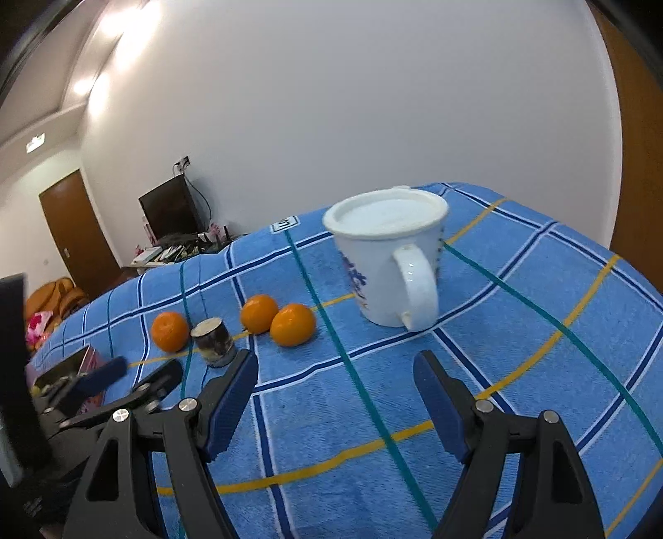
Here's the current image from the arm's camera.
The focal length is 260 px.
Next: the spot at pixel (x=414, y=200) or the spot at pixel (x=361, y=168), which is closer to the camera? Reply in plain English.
Should be the spot at pixel (x=414, y=200).
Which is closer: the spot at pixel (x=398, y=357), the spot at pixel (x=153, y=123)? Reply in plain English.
The spot at pixel (x=398, y=357), it seems.
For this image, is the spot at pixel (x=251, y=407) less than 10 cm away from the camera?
No.
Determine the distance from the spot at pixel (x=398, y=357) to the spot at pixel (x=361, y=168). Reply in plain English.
They're about 105.5 cm apart.
